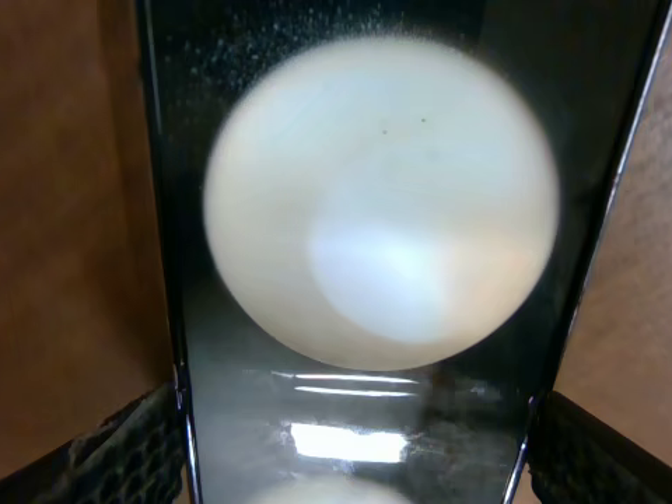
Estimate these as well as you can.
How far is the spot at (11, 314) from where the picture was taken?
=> about 9.4 centimeters
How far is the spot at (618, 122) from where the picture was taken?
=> about 6.0 centimeters
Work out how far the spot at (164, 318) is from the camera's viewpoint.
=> about 9.2 centimeters
